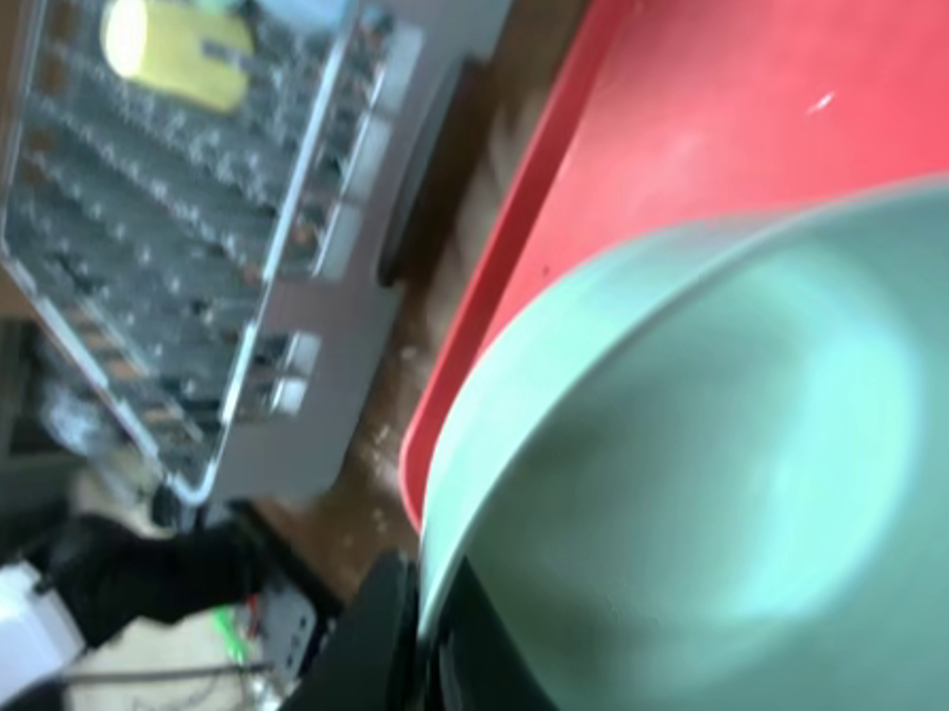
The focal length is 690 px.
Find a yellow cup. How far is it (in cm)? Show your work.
Location: (175, 45)
Opposite edges: (161, 90), (190, 5)
Apparent span = sqrt((190 - 161)^2 + (90 - 5)^2) = 90 px
True span ≈ 6.4 cm
Depth = focal length * true span / apparent span = 690 * 6.4 / 90 = 49.1 cm
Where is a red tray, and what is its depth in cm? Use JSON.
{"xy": [792, 75], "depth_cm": 29.7}
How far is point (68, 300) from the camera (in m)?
0.63
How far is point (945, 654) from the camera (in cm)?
11.5
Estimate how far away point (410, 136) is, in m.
0.41
